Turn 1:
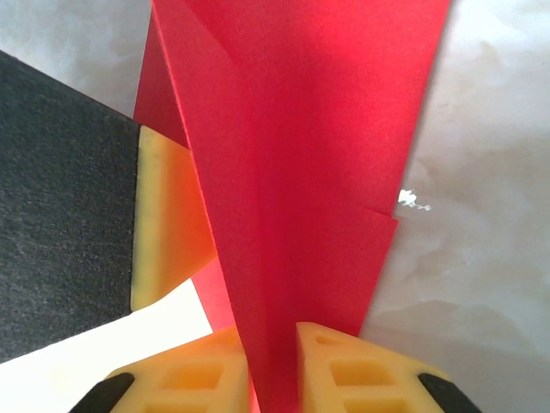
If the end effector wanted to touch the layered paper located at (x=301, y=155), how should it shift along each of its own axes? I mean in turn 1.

right 0.6 centimetres, then up 4.7 centimetres, then forward 1.6 centimetres

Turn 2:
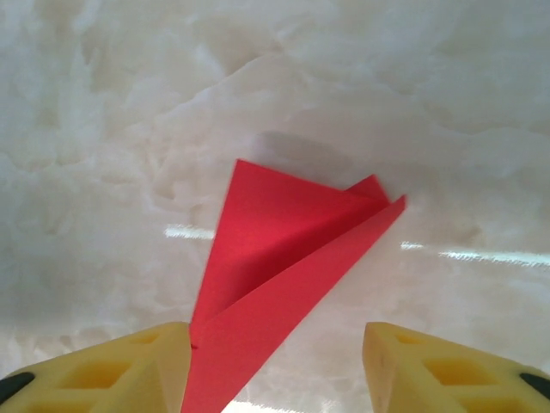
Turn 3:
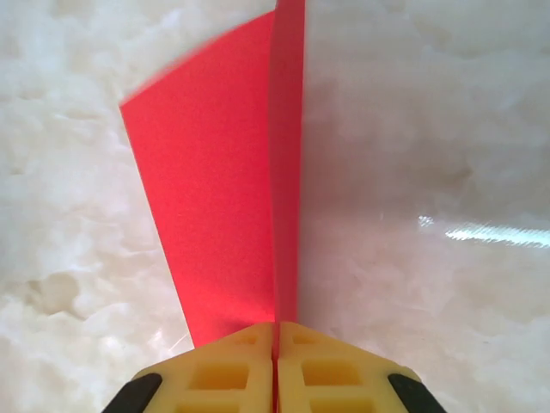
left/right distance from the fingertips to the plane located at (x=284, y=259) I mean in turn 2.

right 0.4 centimetres

